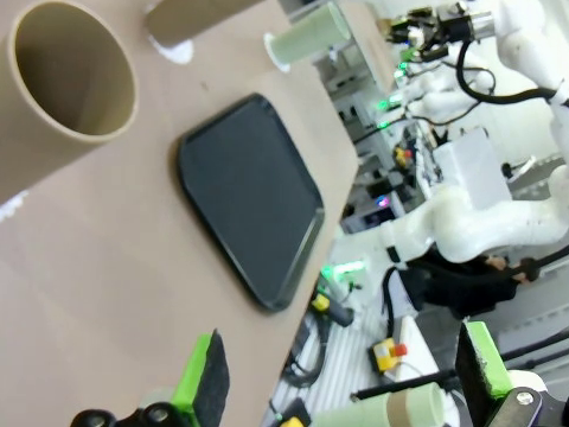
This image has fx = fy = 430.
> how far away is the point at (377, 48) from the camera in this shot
Around 2557 mm
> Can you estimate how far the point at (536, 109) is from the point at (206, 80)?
Around 4586 mm
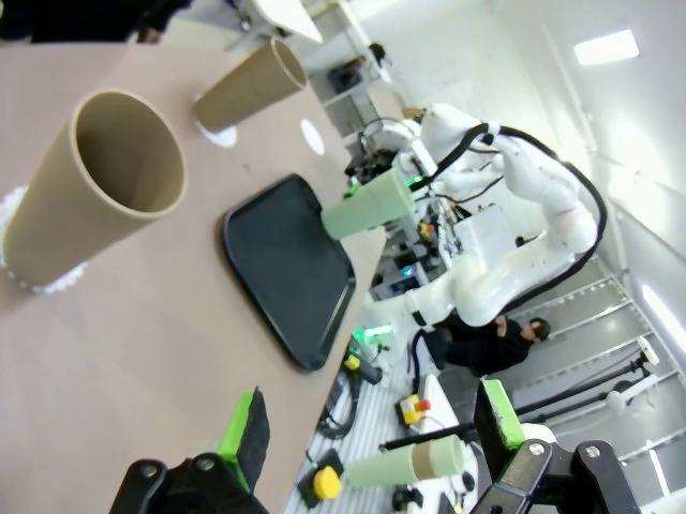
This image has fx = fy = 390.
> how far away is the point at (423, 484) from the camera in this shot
Around 978 mm
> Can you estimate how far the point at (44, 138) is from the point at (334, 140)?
Around 873 mm
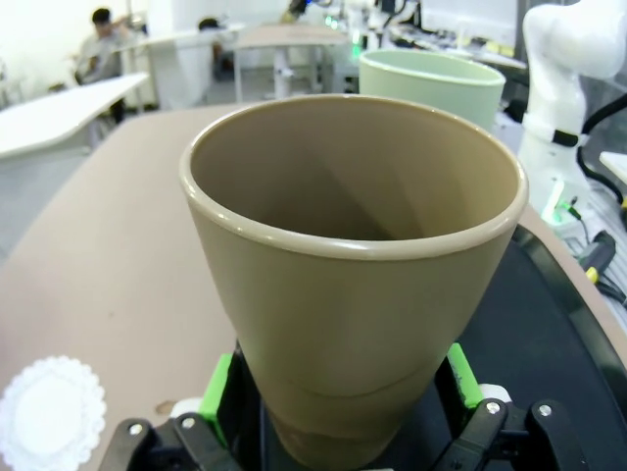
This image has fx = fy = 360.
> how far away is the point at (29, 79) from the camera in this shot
Around 3804 mm
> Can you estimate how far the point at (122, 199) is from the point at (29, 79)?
Around 5845 mm
